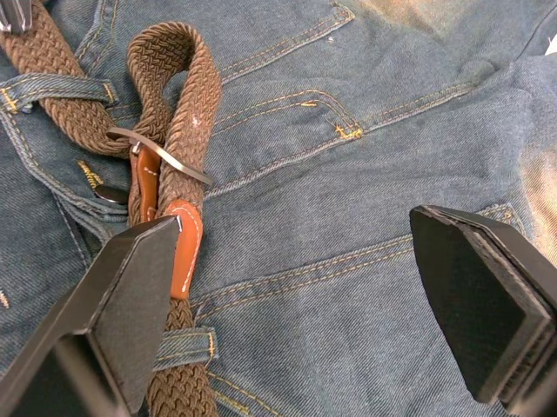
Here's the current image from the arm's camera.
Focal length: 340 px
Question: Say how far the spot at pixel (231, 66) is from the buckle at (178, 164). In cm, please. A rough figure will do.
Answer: That's roughly 11 centimetres.

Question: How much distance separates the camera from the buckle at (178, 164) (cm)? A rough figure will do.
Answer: Estimated at 14 centimetres.

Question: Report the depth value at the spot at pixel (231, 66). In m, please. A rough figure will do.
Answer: Depth: 0.22 metres.

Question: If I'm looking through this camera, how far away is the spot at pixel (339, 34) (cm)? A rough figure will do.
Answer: About 25 centimetres.

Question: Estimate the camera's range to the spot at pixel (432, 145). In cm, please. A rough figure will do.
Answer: Close to 21 centimetres.

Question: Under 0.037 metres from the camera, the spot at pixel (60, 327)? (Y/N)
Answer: N.

